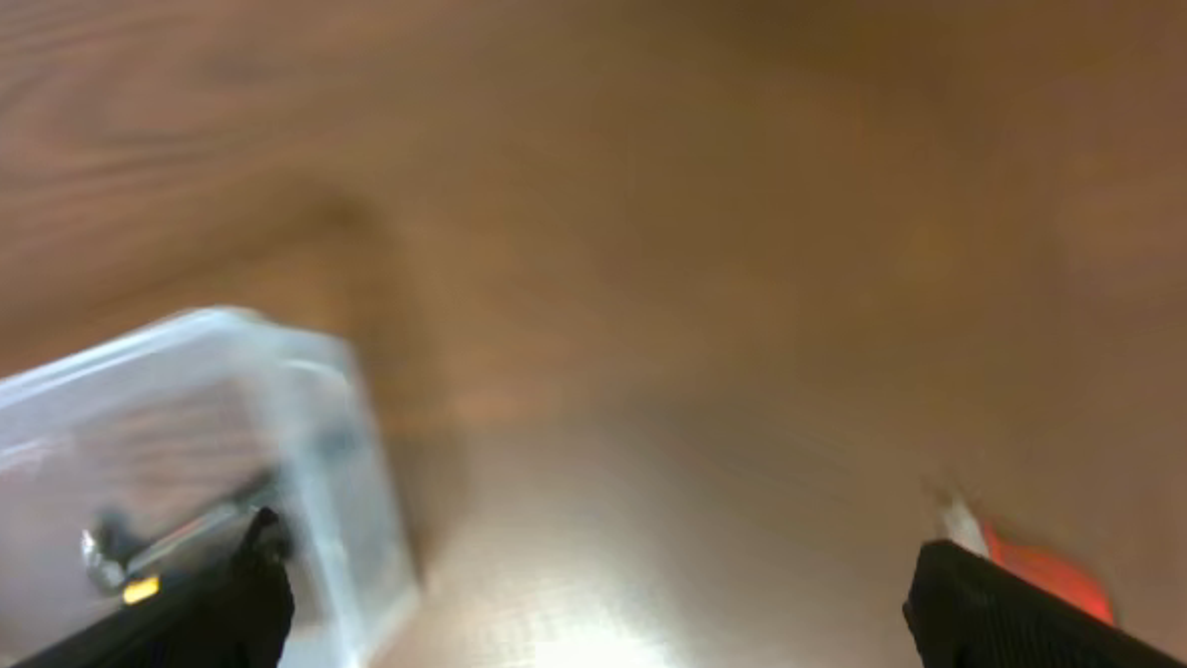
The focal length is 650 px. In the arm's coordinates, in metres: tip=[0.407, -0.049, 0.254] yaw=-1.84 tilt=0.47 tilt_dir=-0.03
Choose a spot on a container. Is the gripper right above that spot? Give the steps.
Container: pixel (129, 432)
Where the gripper would land: (653, 436)
Error right in the picture ≈ -0.320 m
Error up in the picture ≈ -0.004 m
Picture right, in the arm's axes = (cos(yaw), sin(yaw)) = (cos(-1.84), sin(-1.84)) = (-0.266, -0.964)
Picture up, in the arm's axes = (-sin(yaw), cos(yaw)) = (0.964, -0.266)
Move = error right * picture right + error up * picture up = -0.320 * (-0.266, -0.964) + (-0.004) * (0.964, -0.266) = (0.081, 0.310) m
Target = tip + move = (0.407, -0.049) + (0.081, 0.310) = (0.488, 0.261) m
Length of the move = sqrt(0.081^2 + 0.310^2) = 0.320 m
Lined up (within 0.02 m)? 0.320 >= 0.02, so no
